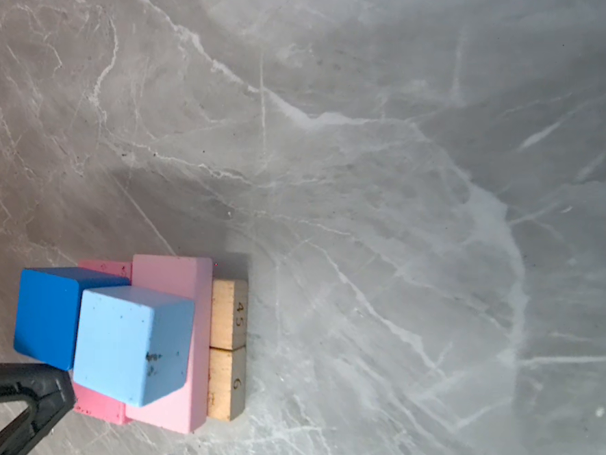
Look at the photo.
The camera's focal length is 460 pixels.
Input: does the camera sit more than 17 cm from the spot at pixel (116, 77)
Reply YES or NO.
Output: YES.
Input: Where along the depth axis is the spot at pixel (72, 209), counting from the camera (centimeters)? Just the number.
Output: 21.9
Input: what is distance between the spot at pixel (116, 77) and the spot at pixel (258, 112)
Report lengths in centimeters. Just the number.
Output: 8.0
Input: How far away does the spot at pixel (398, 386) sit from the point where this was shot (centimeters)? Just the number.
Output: 17.5
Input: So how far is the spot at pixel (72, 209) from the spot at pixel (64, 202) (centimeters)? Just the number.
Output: 0.7
